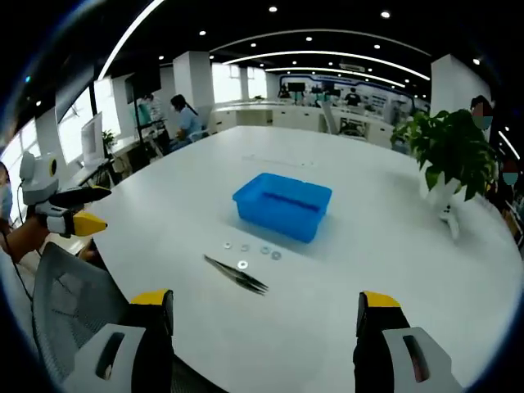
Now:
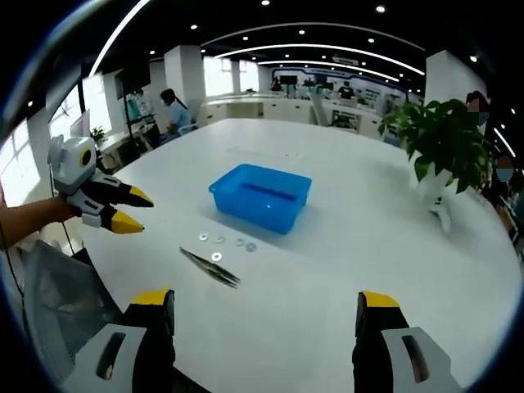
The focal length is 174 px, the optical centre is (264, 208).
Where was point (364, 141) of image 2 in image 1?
[375, 150]
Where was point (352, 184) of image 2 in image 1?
[366, 194]
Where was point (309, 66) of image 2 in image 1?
[316, 73]
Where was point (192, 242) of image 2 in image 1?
[217, 250]
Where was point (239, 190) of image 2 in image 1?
[262, 199]
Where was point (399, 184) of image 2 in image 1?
[409, 193]
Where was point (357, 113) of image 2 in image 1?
[365, 120]
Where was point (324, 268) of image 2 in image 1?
[345, 274]
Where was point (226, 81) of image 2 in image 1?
[235, 88]
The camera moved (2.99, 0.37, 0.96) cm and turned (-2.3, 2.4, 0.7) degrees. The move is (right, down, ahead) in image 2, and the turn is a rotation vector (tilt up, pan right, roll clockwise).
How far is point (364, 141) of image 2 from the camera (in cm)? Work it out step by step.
Same point in image 1: (375, 150)
Lens distortion: too large to triangulate
Estimated depth ≈ 74.2 cm
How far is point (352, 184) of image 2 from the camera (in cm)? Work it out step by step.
Same point in image 1: (366, 194)
Lens distortion: too large to triangulate
Estimated depth ≈ 42.0 cm
